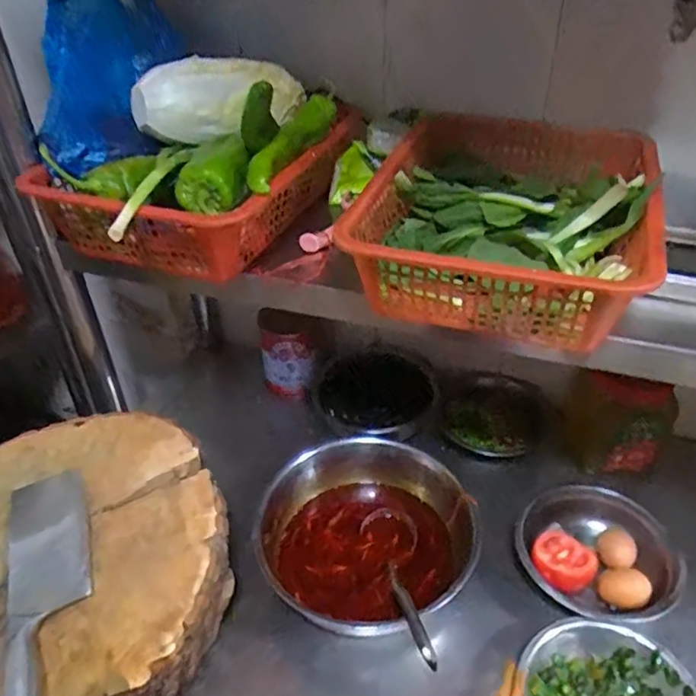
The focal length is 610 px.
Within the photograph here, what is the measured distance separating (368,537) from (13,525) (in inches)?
15.53

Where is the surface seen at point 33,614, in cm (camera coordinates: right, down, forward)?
(-28.4, 24.1, 55.0)

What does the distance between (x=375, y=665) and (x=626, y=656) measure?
258 millimetres

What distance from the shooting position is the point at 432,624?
2.269ft

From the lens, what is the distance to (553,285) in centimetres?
44.6

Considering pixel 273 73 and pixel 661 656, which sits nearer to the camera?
pixel 661 656

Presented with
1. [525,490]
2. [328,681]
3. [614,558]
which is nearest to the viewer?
[328,681]

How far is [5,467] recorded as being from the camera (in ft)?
2.347

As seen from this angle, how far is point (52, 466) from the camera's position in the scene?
72.0cm

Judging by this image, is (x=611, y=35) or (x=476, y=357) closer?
(x=611, y=35)

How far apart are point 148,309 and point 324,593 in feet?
2.140

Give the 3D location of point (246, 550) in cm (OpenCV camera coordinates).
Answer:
(-12.4, 24.7, 74.1)

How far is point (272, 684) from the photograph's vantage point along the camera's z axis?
640mm

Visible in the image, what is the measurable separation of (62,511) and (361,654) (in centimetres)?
35.5

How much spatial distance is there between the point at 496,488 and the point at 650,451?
20.9 centimetres

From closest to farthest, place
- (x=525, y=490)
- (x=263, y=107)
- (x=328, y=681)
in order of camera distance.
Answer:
(x=263, y=107) → (x=328, y=681) → (x=525, y=490)

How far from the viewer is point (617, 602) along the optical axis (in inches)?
26.62

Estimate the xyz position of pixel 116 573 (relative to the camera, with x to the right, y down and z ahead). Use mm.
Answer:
(-227, 221, 596)

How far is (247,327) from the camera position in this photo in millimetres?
1138

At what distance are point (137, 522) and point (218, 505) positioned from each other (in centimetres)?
8.5

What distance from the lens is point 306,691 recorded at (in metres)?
0.637

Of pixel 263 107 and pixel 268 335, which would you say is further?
pixel 268 335

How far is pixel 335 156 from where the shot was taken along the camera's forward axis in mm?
724
